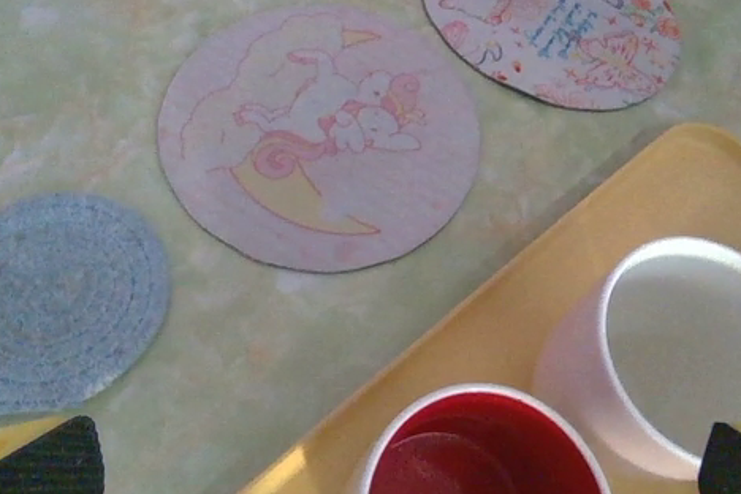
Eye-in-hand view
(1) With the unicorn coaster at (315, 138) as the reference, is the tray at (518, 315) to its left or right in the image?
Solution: right
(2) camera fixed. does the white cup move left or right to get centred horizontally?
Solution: left
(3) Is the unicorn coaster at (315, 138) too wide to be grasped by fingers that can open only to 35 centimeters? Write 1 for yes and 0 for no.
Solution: 0
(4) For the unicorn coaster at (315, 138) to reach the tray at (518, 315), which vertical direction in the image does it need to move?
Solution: down
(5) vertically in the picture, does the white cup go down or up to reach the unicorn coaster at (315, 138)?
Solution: up
